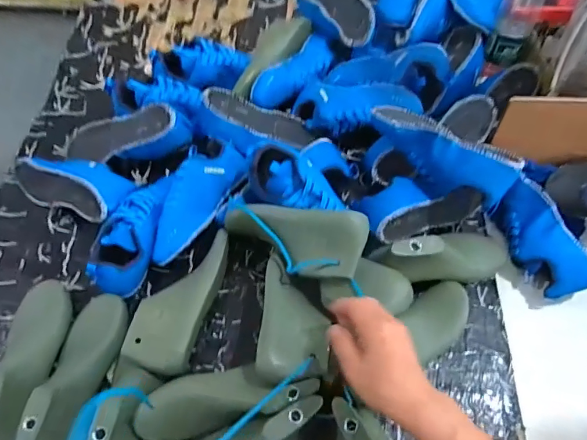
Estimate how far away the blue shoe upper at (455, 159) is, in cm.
60.5
